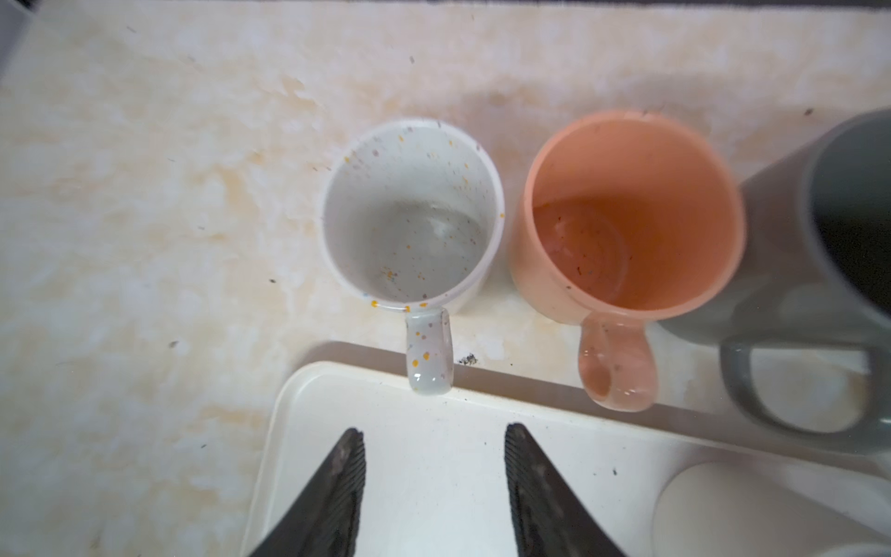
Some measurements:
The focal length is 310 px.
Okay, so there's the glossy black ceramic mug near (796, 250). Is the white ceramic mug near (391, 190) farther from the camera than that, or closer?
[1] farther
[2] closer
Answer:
1
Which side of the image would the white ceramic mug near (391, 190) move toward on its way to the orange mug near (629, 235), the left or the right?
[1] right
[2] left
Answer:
1
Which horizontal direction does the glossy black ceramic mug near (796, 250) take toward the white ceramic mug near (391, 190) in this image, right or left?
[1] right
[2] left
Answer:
2
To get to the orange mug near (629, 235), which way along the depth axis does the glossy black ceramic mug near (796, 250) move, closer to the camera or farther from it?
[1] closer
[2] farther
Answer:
2
